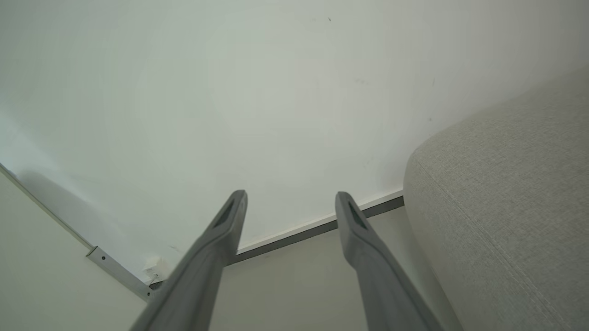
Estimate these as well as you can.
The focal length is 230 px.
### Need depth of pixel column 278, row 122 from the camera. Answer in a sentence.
The z-distance from the camera to pixel column 278, row 122 is 63.3 centimeters.

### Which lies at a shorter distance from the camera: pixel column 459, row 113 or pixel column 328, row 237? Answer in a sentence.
Of pixel column 459, row 113 and pixel column 328, row 237, the one in front from the camera's view is pixel column 459, row 113.

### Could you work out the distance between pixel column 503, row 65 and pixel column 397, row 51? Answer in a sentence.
The segment joining pixel column 503, row 65 and pixel column 397, row 51 has a length of 26.9 centimeters.

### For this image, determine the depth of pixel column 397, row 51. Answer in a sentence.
The camera is separated from pixel column 397, row 51 by 52.4 centimeters.

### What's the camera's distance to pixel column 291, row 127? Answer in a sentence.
From the lens, pixel column 291, row 127 is about 63.8 centimeters away.

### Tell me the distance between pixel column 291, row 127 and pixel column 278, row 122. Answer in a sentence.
The segment joining pixel column 291, row 127 and pixel column 278, row 122 has a length of 3.9 centimeters.

